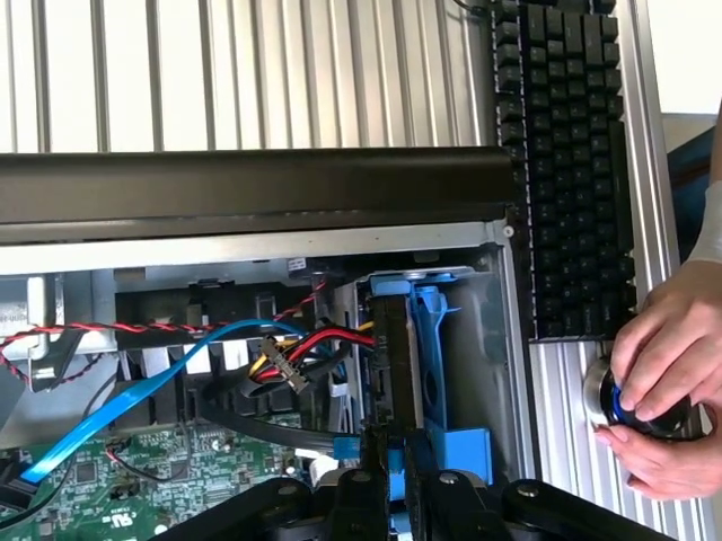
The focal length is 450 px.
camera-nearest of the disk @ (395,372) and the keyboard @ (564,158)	disk
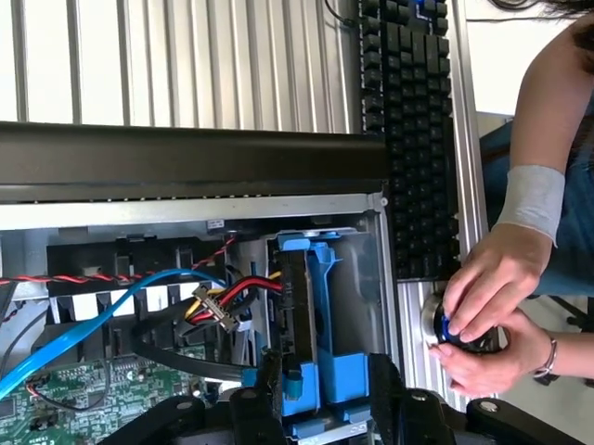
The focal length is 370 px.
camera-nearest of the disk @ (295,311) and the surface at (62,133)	surface at (62,133)
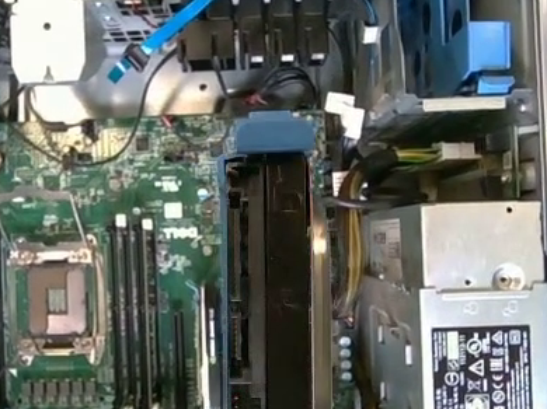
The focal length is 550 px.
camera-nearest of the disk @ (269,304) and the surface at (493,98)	disk @ (269,304)
